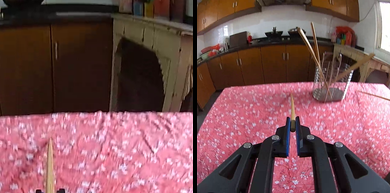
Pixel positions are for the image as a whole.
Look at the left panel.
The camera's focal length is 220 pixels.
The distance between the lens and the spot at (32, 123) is 40 cm.
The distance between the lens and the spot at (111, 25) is 139 cm.
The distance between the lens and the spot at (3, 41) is 125 cm.
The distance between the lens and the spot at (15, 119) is 40 cm.
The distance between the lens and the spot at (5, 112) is 145 cm.
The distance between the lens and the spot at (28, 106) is 148 cm.
